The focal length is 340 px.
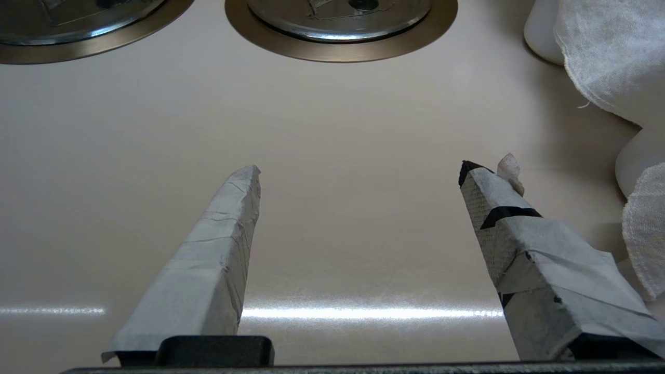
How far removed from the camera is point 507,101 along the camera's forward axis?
1.095 ft

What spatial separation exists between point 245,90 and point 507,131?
0.260 m

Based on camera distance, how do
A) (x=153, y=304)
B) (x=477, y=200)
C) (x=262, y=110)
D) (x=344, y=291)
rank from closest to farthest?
(x=153, y=304) → (x=477, y=200) → (x=344, y=291) → (x=262, y=110)

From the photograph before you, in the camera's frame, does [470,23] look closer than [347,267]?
No

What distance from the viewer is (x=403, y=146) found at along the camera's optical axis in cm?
30.4

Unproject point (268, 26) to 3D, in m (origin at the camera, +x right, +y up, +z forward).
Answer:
(-0.079, 0.196, 0.403)

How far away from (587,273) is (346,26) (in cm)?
37.4

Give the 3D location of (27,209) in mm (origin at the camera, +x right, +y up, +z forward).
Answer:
(-249, -18, 269)

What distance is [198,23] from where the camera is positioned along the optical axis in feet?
1.361

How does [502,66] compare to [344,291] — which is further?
[502,66]

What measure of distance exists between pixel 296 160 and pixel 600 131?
11.18 inches

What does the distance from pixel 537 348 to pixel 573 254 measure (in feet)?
0.077

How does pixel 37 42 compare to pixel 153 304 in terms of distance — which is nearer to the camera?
pixel 153 304

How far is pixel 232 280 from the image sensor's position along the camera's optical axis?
85 millimetres

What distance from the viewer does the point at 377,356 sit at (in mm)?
211

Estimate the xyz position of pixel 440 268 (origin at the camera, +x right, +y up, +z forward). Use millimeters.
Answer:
(77, -58, 243)

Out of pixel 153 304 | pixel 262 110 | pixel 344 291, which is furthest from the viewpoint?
pixel 262 110

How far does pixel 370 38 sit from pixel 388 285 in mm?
282

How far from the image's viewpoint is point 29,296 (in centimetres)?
23.1

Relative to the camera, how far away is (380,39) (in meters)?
0.388

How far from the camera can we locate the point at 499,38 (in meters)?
0.392

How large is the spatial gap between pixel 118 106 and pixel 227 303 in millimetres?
334

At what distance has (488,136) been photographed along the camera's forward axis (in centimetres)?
30.9
